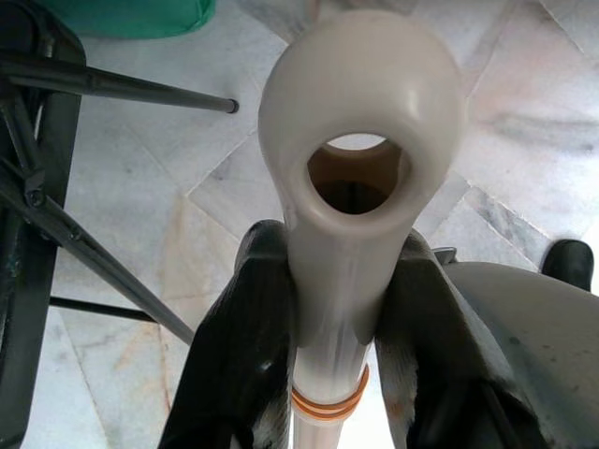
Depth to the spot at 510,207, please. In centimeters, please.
Looks like 62.4 centimeters.
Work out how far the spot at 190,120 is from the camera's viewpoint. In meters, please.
0.679 meters.
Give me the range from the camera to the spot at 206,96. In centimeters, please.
Maybe 54.5 centimeters.
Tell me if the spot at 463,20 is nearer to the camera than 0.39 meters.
no
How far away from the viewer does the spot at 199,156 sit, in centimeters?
Close to 68.0 centimeters.
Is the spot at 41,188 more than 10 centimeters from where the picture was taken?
yes
